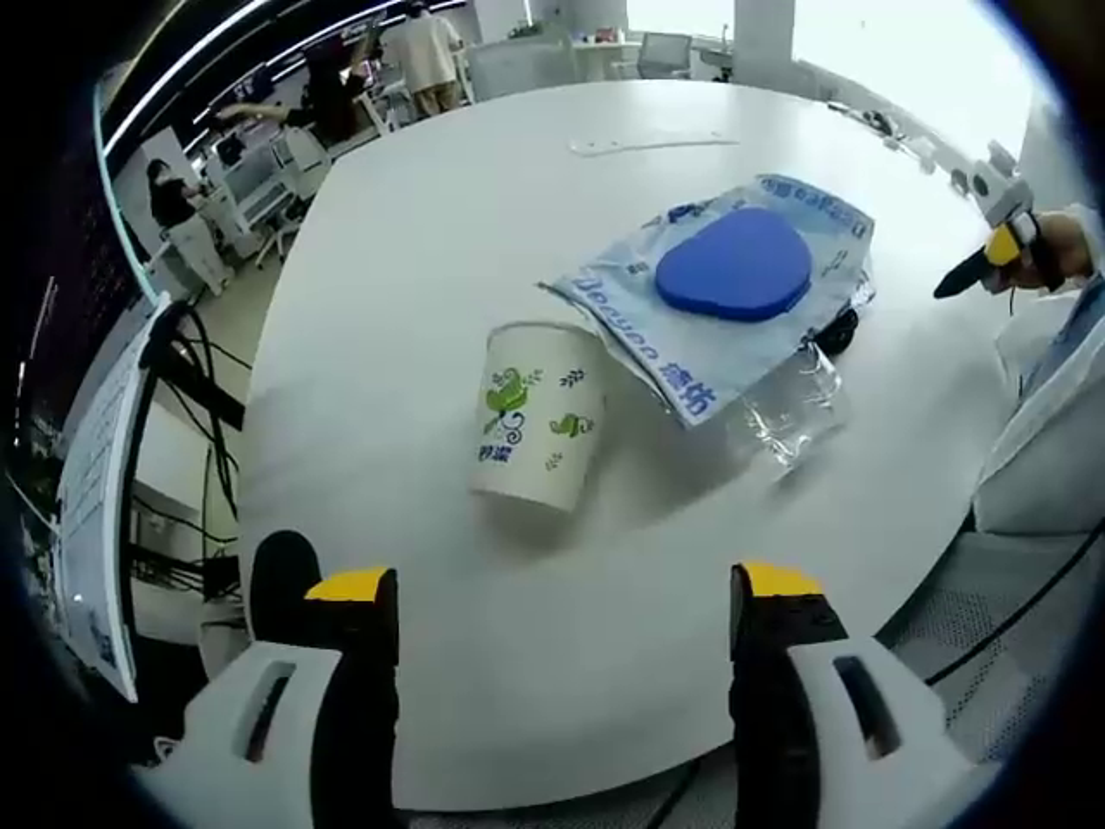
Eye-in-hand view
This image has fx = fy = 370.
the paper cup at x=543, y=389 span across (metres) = 0.06
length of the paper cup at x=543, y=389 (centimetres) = 8
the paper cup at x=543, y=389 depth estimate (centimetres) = 16
